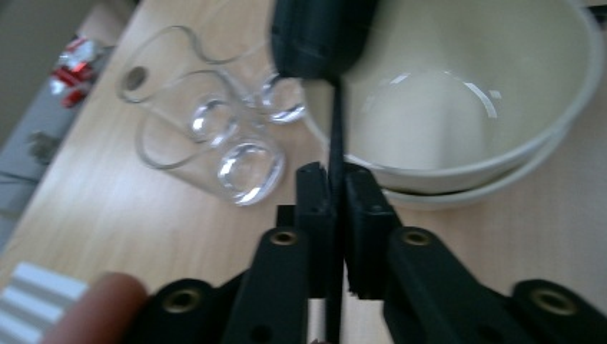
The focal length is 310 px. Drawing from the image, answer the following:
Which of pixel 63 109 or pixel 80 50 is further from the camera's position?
pixel 80 50

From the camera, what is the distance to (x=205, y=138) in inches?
11.18

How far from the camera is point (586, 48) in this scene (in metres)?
0.12

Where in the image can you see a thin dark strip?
(334,122)

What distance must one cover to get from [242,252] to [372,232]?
0.587ft

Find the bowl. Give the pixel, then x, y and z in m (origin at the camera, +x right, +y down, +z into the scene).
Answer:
(501, 144), at (0.105, -0.014, 0.161)

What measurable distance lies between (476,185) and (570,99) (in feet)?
0.15

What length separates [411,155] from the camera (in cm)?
18.1

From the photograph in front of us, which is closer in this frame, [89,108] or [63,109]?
[89,108]

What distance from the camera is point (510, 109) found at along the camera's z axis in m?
0.16

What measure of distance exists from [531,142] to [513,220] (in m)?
0.09

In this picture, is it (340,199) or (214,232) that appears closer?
(340,199)

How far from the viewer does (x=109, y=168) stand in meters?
0.34

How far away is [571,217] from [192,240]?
256 millimetres

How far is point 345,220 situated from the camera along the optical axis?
3.33 inches

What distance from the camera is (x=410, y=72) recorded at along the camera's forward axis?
0.20 meters

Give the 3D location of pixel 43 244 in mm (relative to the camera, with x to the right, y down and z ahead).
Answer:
(-281, 80, 334)

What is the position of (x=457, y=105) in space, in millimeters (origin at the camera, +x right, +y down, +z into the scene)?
(94, -40, 186)

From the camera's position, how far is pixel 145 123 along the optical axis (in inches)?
13.84
